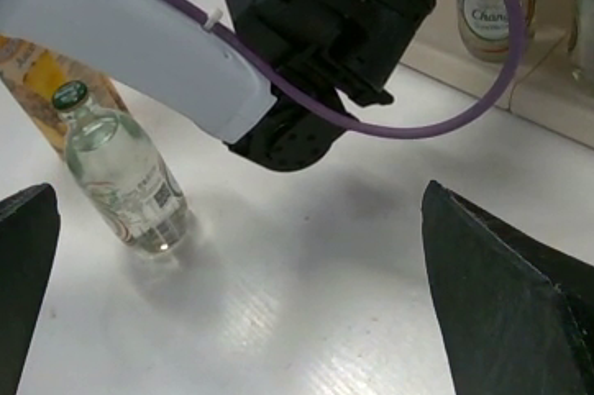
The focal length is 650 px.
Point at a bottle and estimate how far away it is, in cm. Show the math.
Location: (112, 158)
Edge pixels: (84, 189), (150, 143)
Size in the image = sqrt((150 - 84)**2 + (189 - 143)**2) = 80 px
Real size ~ 5.9 cm
Distance from the camera = focal length * real size / size in the image = 650 * 5.9 / 80 = 47.9 cm
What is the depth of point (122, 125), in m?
0.463
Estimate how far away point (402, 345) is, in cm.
43.0
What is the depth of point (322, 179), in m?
0.546
